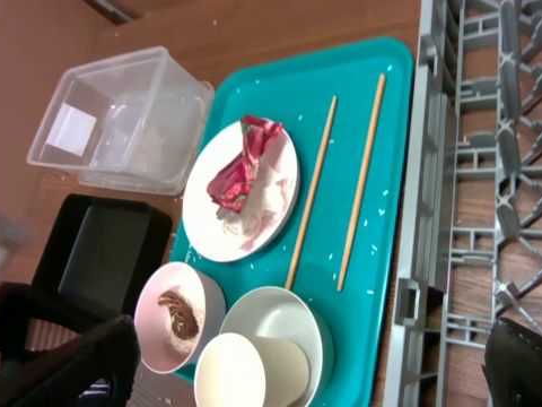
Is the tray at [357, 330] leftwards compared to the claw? nope
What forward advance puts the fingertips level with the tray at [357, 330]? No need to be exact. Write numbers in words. nineteen centimetres
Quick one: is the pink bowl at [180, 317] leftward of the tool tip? yep
